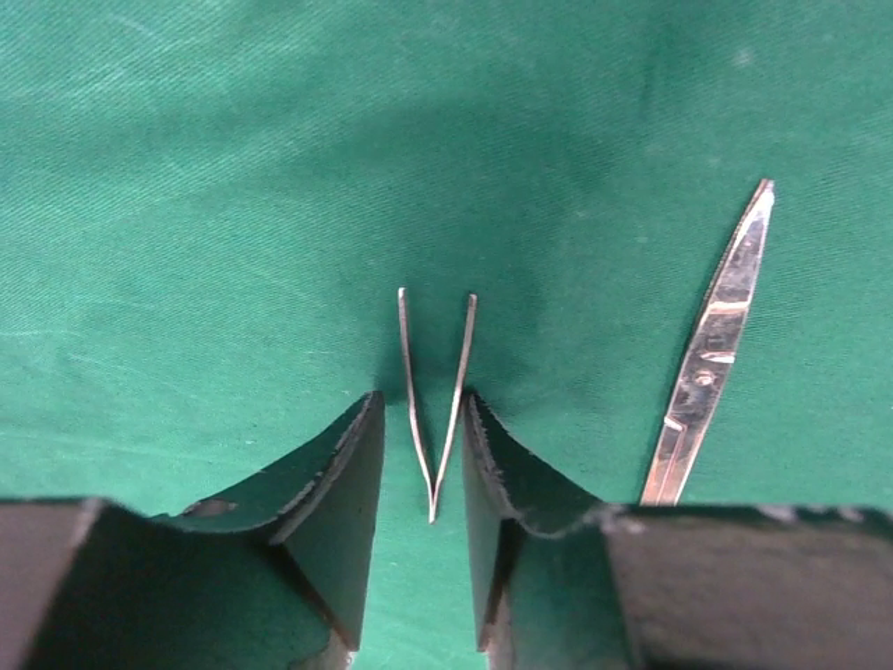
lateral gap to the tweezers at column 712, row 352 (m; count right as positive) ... 0.065
